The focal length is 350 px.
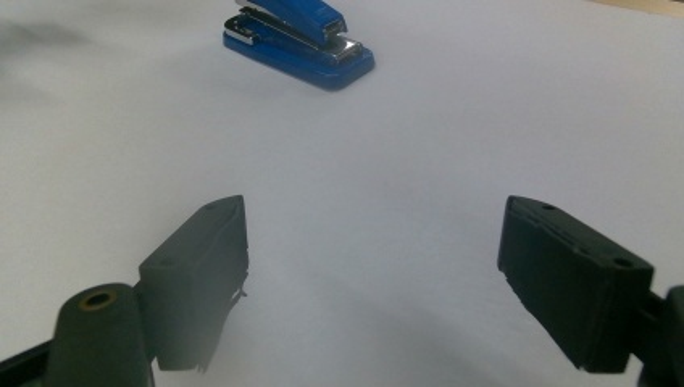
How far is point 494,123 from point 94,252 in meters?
0.221

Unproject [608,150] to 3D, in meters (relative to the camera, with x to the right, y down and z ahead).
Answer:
(0.144, -0.023, 0.187)

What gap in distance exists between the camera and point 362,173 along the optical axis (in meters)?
0.186

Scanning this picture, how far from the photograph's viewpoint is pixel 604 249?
69mm

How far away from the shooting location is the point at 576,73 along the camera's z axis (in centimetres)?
23.8

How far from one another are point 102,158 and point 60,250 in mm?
65

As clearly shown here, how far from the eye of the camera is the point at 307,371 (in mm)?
122

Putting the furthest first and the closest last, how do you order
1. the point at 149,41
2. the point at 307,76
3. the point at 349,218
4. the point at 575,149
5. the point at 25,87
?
the point at 149,41 → the point at 25,87 → the point at 307,76 → the point at 575,149 → the point at 349,218

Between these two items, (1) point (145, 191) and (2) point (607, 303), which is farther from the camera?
(1) point (145, 191)

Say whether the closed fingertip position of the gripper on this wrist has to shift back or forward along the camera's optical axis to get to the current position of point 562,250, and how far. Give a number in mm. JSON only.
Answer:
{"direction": "back", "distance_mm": 39}

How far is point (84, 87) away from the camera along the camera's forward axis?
26.2 centimetres

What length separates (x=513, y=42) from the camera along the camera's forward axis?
271mm

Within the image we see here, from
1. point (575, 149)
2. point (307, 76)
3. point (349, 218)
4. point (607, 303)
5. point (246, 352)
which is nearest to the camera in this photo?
point (607, 303)

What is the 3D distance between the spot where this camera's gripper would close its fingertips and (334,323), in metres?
0.049

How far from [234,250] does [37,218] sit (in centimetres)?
16.0

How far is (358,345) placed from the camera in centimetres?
12.8

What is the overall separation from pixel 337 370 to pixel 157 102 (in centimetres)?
21.5

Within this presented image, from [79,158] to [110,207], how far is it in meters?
0.053

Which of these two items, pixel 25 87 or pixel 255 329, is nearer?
pixel 255 329

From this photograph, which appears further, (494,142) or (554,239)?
(494,142)

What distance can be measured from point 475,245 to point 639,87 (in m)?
0.175

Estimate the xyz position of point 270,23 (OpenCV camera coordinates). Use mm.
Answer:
(-53, -127, 261)

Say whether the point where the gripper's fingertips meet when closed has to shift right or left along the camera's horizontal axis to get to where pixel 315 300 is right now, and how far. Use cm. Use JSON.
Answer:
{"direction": "left", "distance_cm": 1.9}

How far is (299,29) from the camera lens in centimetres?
24.4

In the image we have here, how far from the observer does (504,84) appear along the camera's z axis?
23.3 cm

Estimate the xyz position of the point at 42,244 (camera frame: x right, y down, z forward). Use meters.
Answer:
(-0.142, 0.024, 0.166)

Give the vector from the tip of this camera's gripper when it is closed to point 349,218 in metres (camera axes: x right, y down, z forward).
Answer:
(-0.005, 0.006, 0.054)
